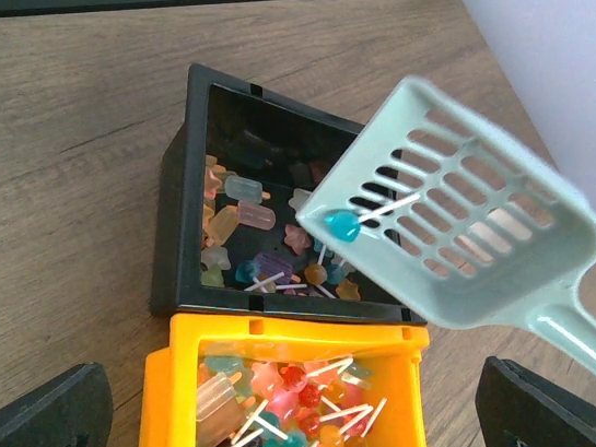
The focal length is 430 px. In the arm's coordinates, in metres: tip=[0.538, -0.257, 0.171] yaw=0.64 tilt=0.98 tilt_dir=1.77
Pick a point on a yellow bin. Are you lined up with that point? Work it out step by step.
Yellow bin: at (184, 359)
Spot straight below the gripper: (181, 400)
Error right in the image ≈ -0.001 m
Error up in the image ≈ 0.015 m
Image right, in the arm's axes = (cos(yaw), sin(yaw)) = (cos(0.64), sin(0.64)) = (0.802, 0.597)
Image up, in the arm's axes = (-sin(yaw), cos(yaw)) = (-0.597, 0.802)
Move = error right * image right + error up * image up = -0.001 * (0.802, 0.597) + 0.015 * (-0.597, 0.802) = (-0.010, 0.011) m
Goal = tip + move = (0.538, -0.257) + (-0.010, 0.011) = (0.528, -0.246) m
Distance to move = sqrt((-0.010)^2 + 0.011^2) = 0.015 m
Lined up (within 0.02 m)? 0.015 < 0.02, so yes
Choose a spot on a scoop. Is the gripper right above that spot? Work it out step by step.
Scoop: at (463, 227)
Spot straight below the gripper: (181, 400)
Error right in the image ≈ 0.105 m
Error up in the image ≈ 0.073 m
Image right, in the arm's axes = (cos(yaw), sin(yaw)) = (cos(0.64), sin(0.64)) = (0.802, 0.597)
Image up, in the arm's axes = (-sin(yaw), cos(yaw)) = (-0.597, 0.802)
Move = error right * image right + error up * image up = 0.105 * (0.802, 0.597) + 0.073 * (-0.597, 0.802) = (0.041, 0.121) m
Goal = tip + move = (0.538, -0.257) + (0.041, 0.121) = (0.579, -0.136) m
Distance to move = sqrt(0.041^2 + 0.121^2) = 0.128 m
Lined up (within 0.02 m)? 0.128 >= 0.02, so no
